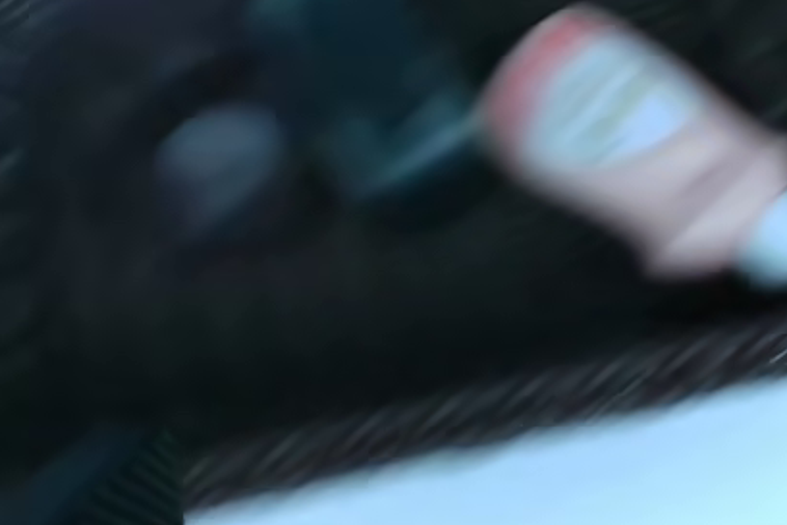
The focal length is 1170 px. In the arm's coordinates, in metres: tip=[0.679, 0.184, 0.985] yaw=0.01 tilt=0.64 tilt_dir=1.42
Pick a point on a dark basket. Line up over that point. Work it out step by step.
Dark basket: pixel (544, 381)
Where the gripper would land: (471, 436)
Gap right in the picture ≈ 0.017 m
Gap up in the picture ≈ 0.013 m
Picture right, in the arm's axes = (cos(yaw), sin(yaw)) = (cos(0.01), sin(0.01)) = (1.000, 0.010)
Picture up, in the arm's axes = (-sin(yaw), cos(yaw)) = (-0.010, 1.000)
Move = gap right * picture right + gap up * picture up = 0.017 * (1.000, 0.010) + 0.013 * (-0.010, 1.000) = (0.017, 0.013) m
Goal = tip + move = (0.679, 0.184) + (0.017, 0.013) = (0.696, 0.197) m
Length of the move = sqrt(0.017^2 + 0.013^2) = 0.021 m
Lined up to begin with (within 0.02 m)? 0.021 >= 0.02, so no
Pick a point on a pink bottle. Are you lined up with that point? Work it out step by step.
Pink bottle: pixel (649, 149)
Where the gripper would land: (471, 436)
Gap right in the picture ≈ 0.054 m
Gap up in the picture ≈ 0.079 m
Picture right, in the arm's axes = (cos(yaw), sin(yaw)) = (cos(0.01), sin(0.01)) = (1.000, 0.010)
Picture up, in the arm's axes = (-sin(yaw), cos(yaw)) = (-0.010, 1.000)
Move = gap right * picture right + gap up * picture up = 0.054 * (1.000, 0.010) + 0.079 * (-0.010, 1.000) = (0.053, 0.080) m
Goal = tip + move = (0.679, 0.184) + (0.053, 0.080) = (0.732, 0.264) m
Length of the move = sqrt(0.053^2 + 0.080^2) = 0.096 m
Lined up (within 0.02 m)? 0.096 >= 0.02, so no
